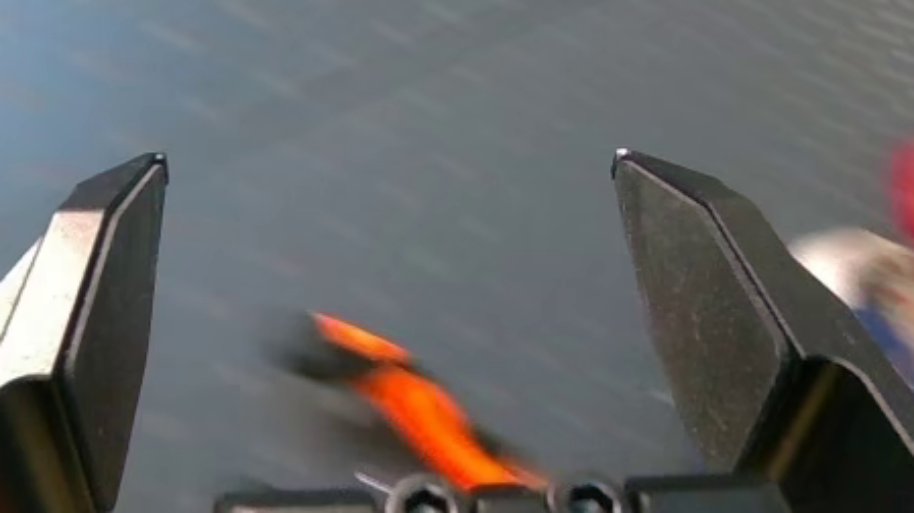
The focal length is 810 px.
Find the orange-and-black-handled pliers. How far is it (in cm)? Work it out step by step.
Pixel: (336, 351)
Endpoints: (397, 437), (437, 382)
Size in pixels = √((437 − 397)² + (437 − 382)²) = 68 px
Physical size ≈ 2.1 cm
Depth = focal length × physical size ÷ size in pixels = 810 × 2.1 ÷ 68 = 25.0 cm
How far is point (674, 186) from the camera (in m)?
0.11
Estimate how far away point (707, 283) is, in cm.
9.8
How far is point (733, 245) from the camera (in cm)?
9.5
